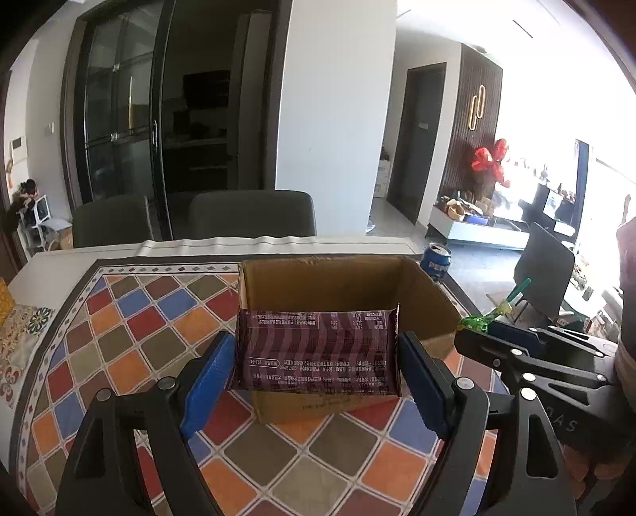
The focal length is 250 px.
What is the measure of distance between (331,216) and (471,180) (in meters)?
1.886

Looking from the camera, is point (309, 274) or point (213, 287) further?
point (213, 287)

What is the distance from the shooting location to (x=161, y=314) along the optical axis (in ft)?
1.252

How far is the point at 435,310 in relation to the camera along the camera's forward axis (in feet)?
0.914

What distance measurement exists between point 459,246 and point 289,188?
2.118 m

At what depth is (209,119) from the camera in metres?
2.632

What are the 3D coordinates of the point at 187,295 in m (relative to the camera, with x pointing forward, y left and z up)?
(0.432, 0.249, -0.051)

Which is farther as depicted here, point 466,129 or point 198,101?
point 198,101

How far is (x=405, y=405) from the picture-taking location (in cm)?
29.0

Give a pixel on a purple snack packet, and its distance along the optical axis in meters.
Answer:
[318, 349], 0.111 meters

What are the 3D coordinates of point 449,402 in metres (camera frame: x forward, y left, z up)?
(0.064, -0.045, -0.044)

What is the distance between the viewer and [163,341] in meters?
0.334

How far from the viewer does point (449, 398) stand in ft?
0.215

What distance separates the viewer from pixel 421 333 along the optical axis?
0.304 meters

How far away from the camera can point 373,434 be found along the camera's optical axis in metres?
0.254

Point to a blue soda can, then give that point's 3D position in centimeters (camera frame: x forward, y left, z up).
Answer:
(437, 260), at (44.3, -24.4, 1.9)

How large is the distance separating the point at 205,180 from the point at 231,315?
309.1 cm

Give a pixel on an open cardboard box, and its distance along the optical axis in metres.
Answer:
(346, 278), 0.326 metres

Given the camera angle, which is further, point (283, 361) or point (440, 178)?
point (440, 178)

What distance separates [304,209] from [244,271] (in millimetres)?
440
